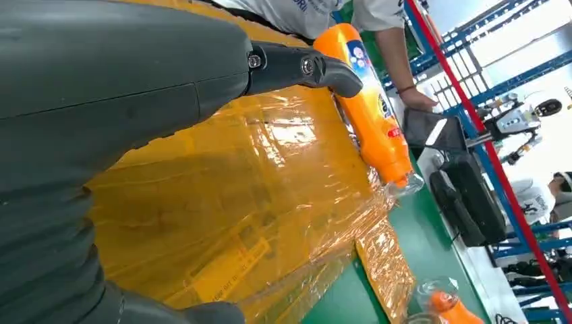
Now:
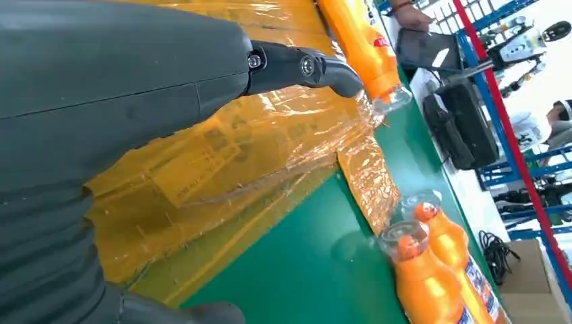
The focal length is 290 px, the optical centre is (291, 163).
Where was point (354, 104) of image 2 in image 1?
[369, 190]
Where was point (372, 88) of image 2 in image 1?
[386, 173]
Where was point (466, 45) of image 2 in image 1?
[465, 118]
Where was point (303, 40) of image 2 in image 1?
[324, 131]
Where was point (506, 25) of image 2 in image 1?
[500, 100]
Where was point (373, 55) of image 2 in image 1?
[387, 143]
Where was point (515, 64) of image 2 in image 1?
[512, 135]
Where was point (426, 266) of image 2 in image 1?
out of view
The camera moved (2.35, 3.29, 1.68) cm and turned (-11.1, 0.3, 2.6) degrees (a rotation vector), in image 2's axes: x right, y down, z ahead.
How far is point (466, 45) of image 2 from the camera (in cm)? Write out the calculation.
In image 1: (465, 118)
Lens distortion: small
Corrected for the turn = (465, 118) rotated by (11.1, -0.3, -2.6) degrees = (469, 50)
Shift in y = 50 - 45 = 5 px, too small to triangulate
Estimated depth ≈ 206.7 cm
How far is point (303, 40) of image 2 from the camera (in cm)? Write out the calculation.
In image 1: (324, 131)
Lens distortion: small
Corrected for the turn = (324, 131) rotated by (11.1, -0.3, -2.6) degrees = (321, 71)
Shift in y = 71 - 40 = 31 px
Pixels from centre = 71 - 163 = -92 px
Depth = (focal length · move down - pixels from centre · move ahead) / shift = (290 · 3.29 - (-92) · 1.68) / 31 = (954.1 - (-154.56)) / 31 = 1108.66 / 31 = 35.8 cm
